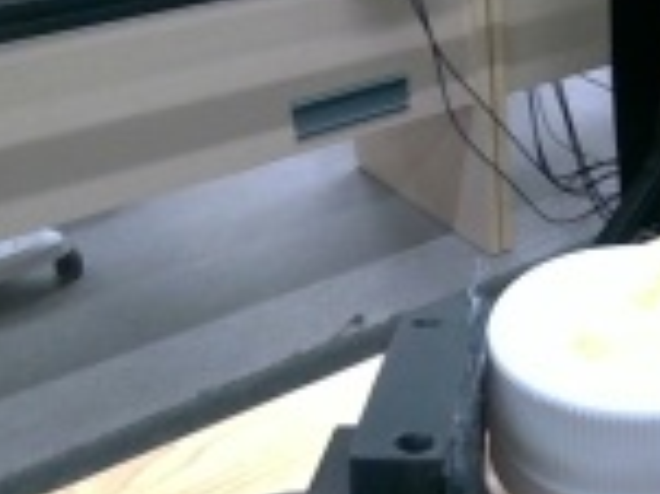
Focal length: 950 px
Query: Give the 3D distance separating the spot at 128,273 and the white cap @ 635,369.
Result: Around 2.016 m
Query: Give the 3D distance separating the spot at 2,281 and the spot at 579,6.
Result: Around 1.257 m
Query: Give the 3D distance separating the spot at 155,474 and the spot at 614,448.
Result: Around 0.499 m
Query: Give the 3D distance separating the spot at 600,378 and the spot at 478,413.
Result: Around 0.015 m
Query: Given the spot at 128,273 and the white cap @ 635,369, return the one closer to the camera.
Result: The white cap @ 635,369
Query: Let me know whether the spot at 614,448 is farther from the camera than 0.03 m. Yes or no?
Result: Yes
